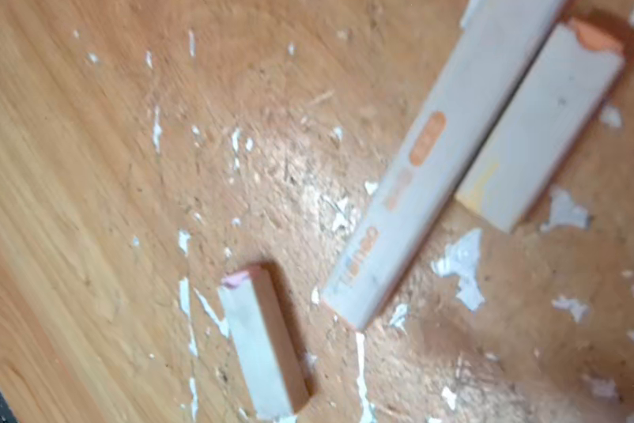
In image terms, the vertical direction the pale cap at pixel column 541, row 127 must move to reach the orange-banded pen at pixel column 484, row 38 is up.
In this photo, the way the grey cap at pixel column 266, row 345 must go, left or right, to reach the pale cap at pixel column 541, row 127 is right.
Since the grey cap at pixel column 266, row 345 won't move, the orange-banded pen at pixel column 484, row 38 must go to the left in the image to meet it.
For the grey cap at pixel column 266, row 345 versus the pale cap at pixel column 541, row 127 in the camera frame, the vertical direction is down.
